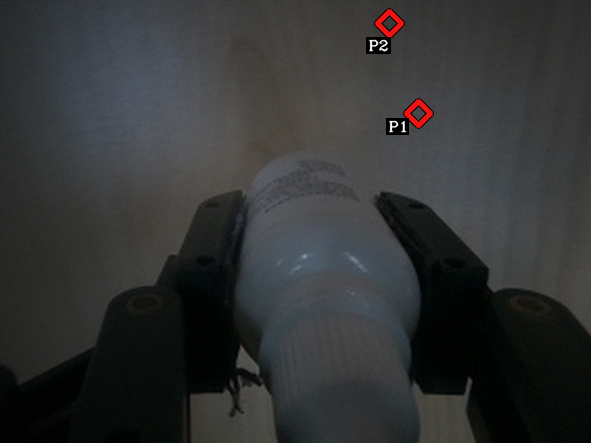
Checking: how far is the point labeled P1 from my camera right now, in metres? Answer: 0.137m
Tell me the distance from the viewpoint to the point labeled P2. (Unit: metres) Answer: 0.125m
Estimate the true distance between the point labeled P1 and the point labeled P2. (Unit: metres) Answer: 0.027m
